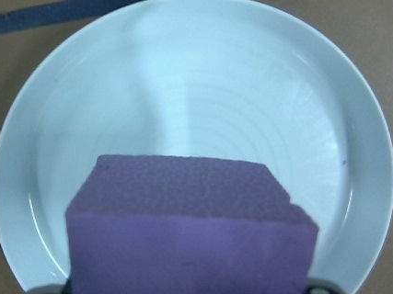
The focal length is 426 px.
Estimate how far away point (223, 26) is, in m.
0.20
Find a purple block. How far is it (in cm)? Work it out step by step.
Pixel: (188, 222)
Edge pixels: (68, 239), (316, 239)
Span in the image = 316 − 68 = 248 px
Actual span ≈ 6.0 cm
Distance from the camera = focal length × actual span / span in the image = 426 × 6.0 / 248 = 10.3 cm
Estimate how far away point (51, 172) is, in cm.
21.5
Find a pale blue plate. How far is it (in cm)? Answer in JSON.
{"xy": [197, 84], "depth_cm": 20.7}
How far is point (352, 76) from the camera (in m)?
0.20
